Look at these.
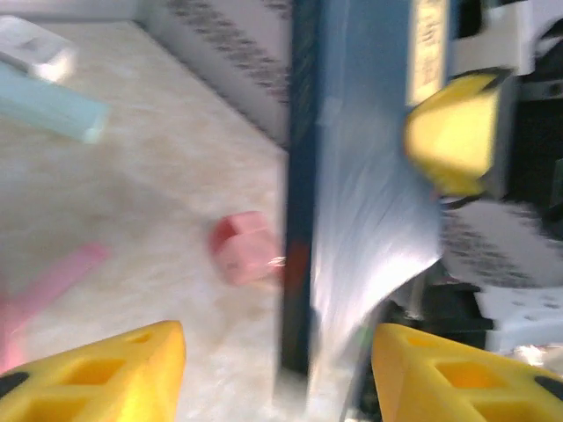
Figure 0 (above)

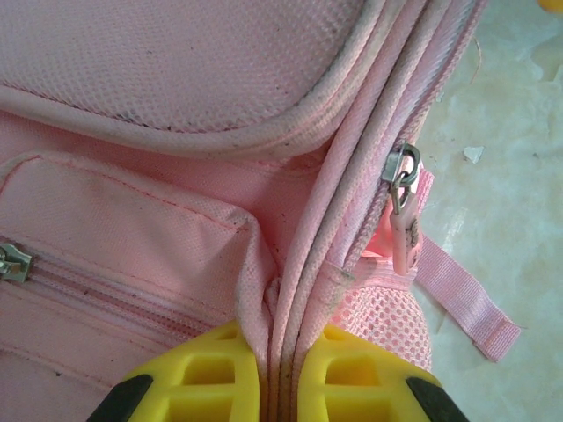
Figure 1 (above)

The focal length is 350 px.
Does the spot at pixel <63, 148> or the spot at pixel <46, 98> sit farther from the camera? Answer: spot at pixel <63, 148>
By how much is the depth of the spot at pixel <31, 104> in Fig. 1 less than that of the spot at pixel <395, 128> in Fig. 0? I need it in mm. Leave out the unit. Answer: 37
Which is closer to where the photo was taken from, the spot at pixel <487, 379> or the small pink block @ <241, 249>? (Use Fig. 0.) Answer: spot at pixel <487, 379>
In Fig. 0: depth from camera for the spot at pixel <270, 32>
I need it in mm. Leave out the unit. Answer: 671
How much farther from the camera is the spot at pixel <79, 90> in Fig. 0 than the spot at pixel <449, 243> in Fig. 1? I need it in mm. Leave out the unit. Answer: 284
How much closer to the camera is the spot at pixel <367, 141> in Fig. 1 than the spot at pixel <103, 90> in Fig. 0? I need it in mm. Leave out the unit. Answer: 452
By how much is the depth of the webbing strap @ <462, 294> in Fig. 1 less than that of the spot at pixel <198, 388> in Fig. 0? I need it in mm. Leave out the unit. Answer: 119
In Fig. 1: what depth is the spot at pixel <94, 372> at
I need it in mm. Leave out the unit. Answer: 105
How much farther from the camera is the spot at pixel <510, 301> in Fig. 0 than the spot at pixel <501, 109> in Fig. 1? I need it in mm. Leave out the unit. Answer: 131
